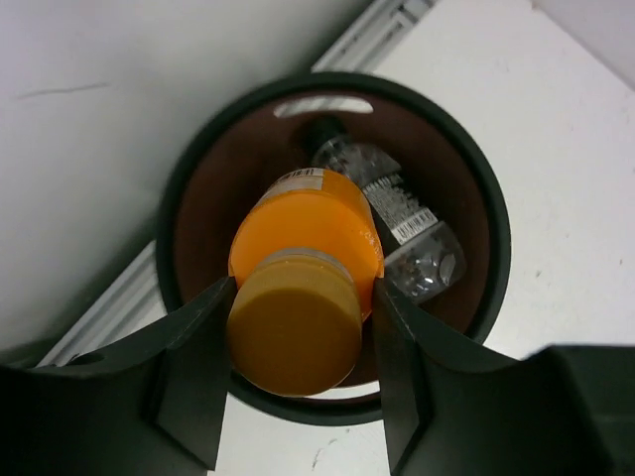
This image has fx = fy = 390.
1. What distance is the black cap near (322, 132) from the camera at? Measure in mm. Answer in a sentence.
I'd estimate 268 millimetres.
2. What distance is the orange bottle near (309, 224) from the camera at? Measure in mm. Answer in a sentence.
I'd estimate 135 millimetres.
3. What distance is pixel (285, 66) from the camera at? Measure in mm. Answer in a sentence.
I'd estimate 545 millimetres.
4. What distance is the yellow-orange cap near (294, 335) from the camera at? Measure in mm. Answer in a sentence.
I'd estimate 107 millimetres.
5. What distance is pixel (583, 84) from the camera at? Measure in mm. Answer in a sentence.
I'd estimate 458 millimetres.
